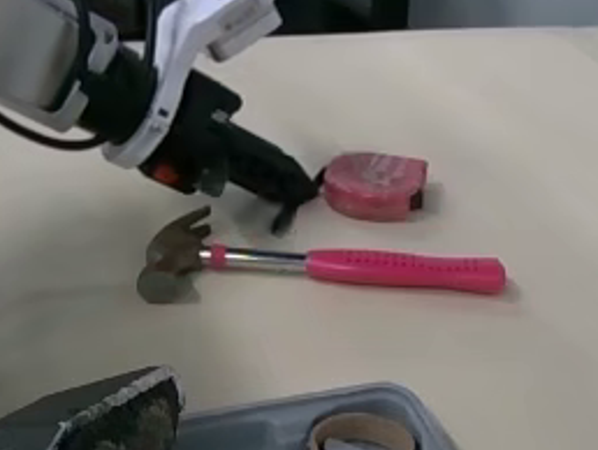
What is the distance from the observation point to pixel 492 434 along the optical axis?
0.360 meters

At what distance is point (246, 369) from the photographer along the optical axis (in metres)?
0.396

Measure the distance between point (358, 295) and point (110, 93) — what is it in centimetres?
15.3

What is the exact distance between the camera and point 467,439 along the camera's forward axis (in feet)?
1.172

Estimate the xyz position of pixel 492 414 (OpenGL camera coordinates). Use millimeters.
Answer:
(81, -79, -373)

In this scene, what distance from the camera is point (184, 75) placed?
0.470 metres

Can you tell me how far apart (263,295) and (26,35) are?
15.7 centimetres

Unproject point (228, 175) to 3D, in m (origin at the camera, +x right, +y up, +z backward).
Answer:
(-0.036, 0.025, -0.499)

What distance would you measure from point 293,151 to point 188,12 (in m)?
0.146

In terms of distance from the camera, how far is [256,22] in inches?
19.29

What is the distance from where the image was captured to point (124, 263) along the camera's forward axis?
471mm

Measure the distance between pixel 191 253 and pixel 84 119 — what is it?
0.273ft

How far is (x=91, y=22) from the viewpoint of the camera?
0.457 m

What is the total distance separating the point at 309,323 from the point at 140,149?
123 millimetres

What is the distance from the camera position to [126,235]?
494 mm

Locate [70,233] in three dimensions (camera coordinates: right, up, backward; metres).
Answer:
(-0.118, -0.005, -0.496)

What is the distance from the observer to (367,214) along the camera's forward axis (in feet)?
1.671
